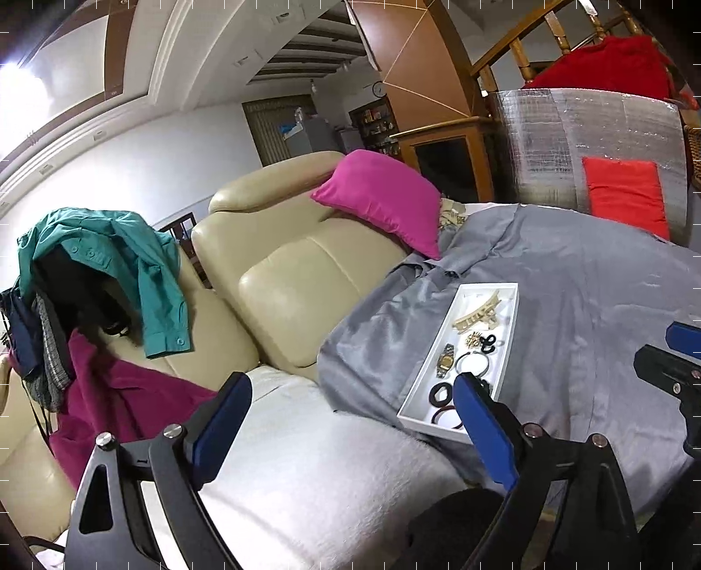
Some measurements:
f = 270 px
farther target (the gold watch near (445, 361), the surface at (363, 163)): the surface at (363, 163)
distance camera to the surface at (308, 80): 3.86 metres
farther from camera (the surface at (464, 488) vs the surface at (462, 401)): the surface at (464, 488)
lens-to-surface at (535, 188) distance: 0.99 metres
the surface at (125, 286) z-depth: 0.49 metres
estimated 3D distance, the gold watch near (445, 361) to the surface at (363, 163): 0.62 metres
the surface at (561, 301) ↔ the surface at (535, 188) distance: 0.88 metres
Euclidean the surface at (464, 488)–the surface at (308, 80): 5.85 metres
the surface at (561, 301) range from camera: 0.45 metres
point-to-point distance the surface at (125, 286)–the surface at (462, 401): 0.71 metres
